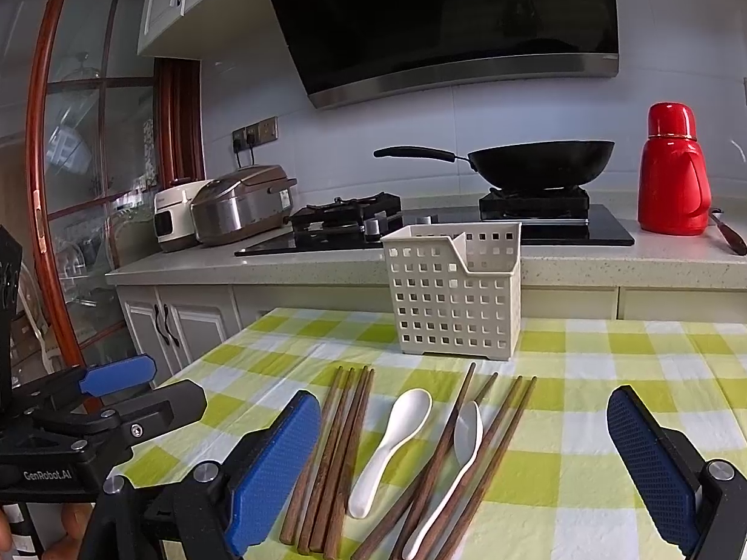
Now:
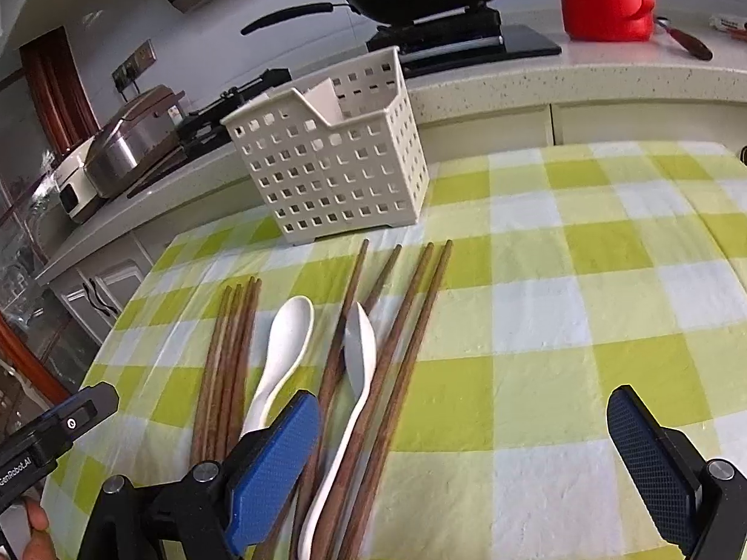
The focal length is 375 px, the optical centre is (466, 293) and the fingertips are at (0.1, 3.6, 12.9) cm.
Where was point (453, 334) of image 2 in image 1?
[534, 437]
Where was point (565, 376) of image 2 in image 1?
[610, 471]
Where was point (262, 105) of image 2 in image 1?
[420, 239]
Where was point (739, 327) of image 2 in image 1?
[732, 452]
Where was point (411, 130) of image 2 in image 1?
[518, 289]
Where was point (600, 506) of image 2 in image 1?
[626, 546]
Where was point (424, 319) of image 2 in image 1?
[514, 425]
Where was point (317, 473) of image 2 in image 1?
[425, 505]
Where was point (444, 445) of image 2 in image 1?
[524, 501]
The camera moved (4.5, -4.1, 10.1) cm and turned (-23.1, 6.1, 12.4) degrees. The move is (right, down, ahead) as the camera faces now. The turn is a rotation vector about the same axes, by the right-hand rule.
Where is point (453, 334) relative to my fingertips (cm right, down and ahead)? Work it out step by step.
In image 1: (534, 437)
Lens distortion: too large to triangulate
Depth by eye: about 22.8 cm
Right of the camera = (x - centre x) * depth / focal length = (453 - 466) * 22.8 / 375 = -0.8 cm
Down from the camera = (y - centre y) * depth / focal length = (334 - 293) * 22.8 / 375 = 2.5 cm
From the fingertips = (right, down, depth) - fingertips = (-0.8, 2.5, 22.8) - (0.1, 3.6, 12.9) = (-0.9, -1.1, 9.9) cm
Is that point where the fingertips would close? no
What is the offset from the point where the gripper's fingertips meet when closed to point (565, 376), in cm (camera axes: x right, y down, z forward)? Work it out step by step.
In image 1: (610, 471)
Lens distortion: too large to triangulate
Depth by eye: about 19.1 cm
Right of the camera: about 5.3 cm
Down from the camera: about 4.4 cm
From the fingertips = (right, down, depth) - fingertips = (5.3, 4.4, 19.1) - (0.1, 3.6, 12.9) = (5.2, 0.8, 6.2) cm
Is that point where the fingertips would close? no
